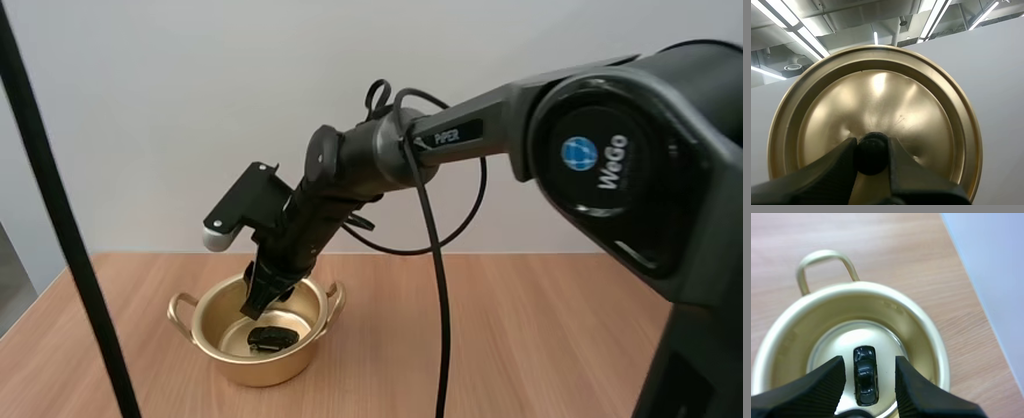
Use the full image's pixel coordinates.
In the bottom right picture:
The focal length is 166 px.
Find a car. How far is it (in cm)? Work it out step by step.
Location: (865, 375)
Edges: (854, 376), (877, 375)
Span in the image = sqrt((877 - 854)^2 + (376 - 375)^2) = 23 px
True span: about 2.4 cm
Depth = focal length * true span / span in the image = 166 * 2.4 / 23 = 17.3 cm
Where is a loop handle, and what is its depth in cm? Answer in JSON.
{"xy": [823, 254], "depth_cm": 24.7}
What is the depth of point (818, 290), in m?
0.156
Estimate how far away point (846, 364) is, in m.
0.205
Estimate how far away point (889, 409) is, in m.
0.196
